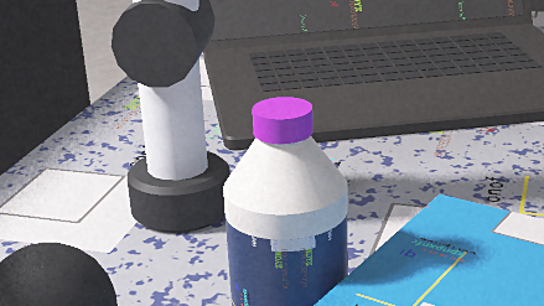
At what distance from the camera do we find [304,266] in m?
0.475

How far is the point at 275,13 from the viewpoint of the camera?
993 mm

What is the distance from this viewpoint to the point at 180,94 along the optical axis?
0.626 metres

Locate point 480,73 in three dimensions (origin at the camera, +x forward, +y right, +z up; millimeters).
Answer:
(884, 193, 73)

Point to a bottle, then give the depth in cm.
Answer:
(283, 226), 46.4 cm

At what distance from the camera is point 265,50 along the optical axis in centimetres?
97.4

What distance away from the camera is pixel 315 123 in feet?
2.597

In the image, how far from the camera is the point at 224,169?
66.5cm

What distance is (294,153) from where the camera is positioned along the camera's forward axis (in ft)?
1.534

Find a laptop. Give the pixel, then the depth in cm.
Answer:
[382, 21], 100.3 cm

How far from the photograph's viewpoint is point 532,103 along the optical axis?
812 millimetres
